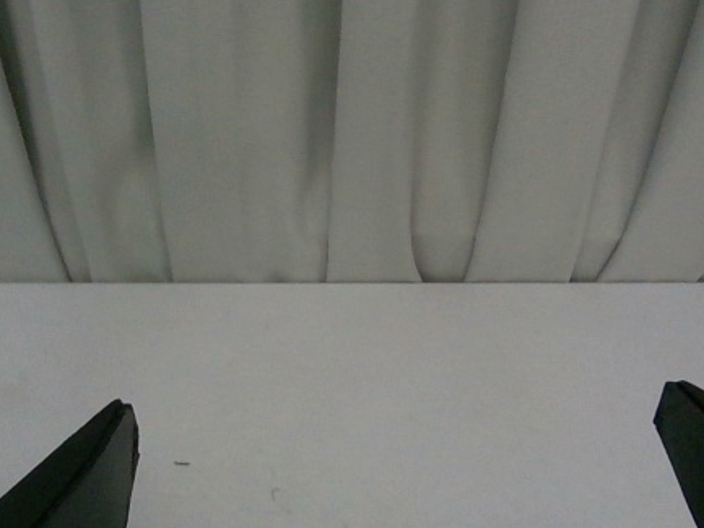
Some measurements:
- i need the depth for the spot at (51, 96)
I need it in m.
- 0.477 m
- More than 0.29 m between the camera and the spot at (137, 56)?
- Yes
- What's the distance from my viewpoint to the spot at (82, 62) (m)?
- 0.470 m
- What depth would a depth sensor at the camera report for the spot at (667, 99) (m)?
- 0.502 m
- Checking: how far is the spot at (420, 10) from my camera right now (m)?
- 0.443 m
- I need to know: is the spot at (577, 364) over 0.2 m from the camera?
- Yes
